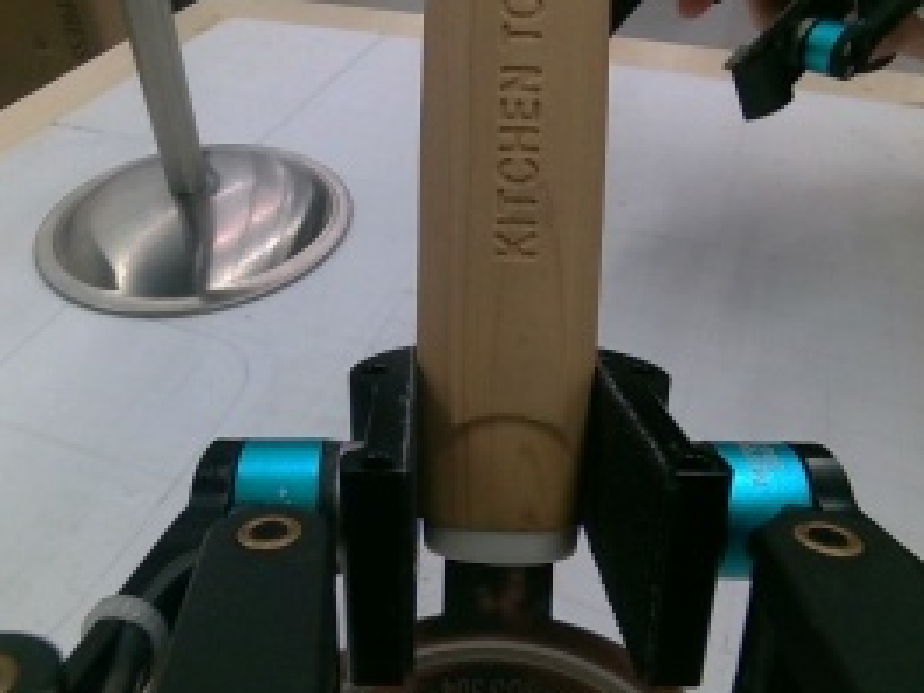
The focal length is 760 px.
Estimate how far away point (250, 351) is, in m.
0.300
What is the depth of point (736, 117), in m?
0.449
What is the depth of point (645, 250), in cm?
34.9
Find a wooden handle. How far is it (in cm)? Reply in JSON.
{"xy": [516, 8], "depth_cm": 8.7}
